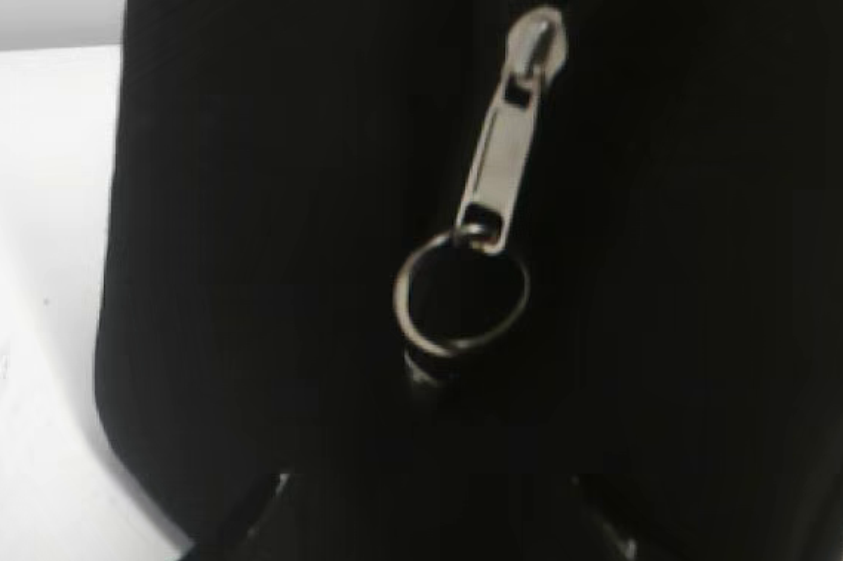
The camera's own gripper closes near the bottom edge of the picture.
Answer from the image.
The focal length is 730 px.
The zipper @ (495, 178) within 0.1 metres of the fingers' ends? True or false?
True
